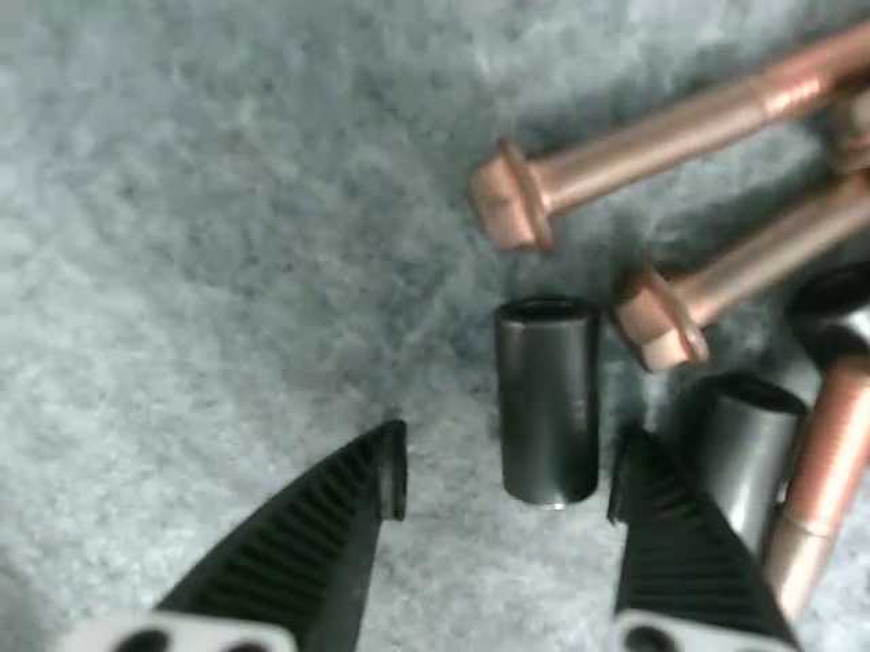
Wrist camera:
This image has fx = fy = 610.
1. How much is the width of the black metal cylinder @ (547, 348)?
Looks like 16 millimetres.
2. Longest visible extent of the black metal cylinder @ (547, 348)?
Looks like 36 millimetres.
